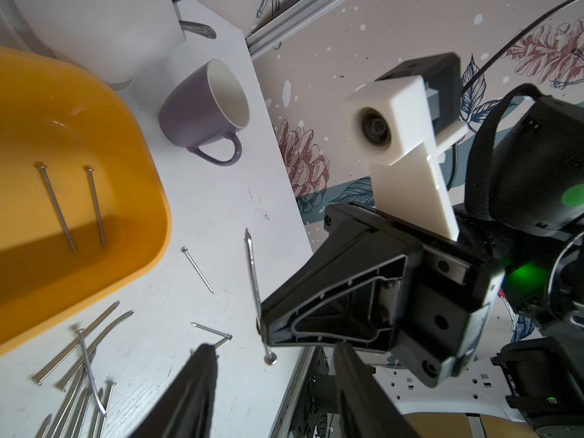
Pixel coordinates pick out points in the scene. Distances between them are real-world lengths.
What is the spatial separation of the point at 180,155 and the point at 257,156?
22.5 centimetres

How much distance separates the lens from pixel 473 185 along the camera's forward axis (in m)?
0.161

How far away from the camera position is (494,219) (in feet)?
0.533

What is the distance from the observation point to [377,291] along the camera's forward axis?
13.3 centimetres

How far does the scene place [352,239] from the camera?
5.42 inches

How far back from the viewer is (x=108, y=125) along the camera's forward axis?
217 mm

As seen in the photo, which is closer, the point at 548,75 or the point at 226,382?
the point at 226,382

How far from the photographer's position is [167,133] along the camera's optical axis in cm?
32.1

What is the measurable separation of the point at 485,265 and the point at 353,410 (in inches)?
3.37

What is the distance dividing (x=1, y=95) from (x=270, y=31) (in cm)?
63.6

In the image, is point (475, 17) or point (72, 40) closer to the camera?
point (72, 40)

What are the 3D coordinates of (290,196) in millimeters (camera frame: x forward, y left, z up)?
(669, 6, 58)

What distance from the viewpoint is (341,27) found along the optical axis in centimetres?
61.1

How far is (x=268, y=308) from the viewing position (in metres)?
0.114

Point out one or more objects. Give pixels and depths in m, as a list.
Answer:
- white holder [103,33]: 0.188 m
- mug [196,113]: 0.287 m

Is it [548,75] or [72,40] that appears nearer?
[72,40]

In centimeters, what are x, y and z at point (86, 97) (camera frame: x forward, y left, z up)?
(19.7, 17.6, 9.7)

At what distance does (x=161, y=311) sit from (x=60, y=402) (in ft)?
0.332
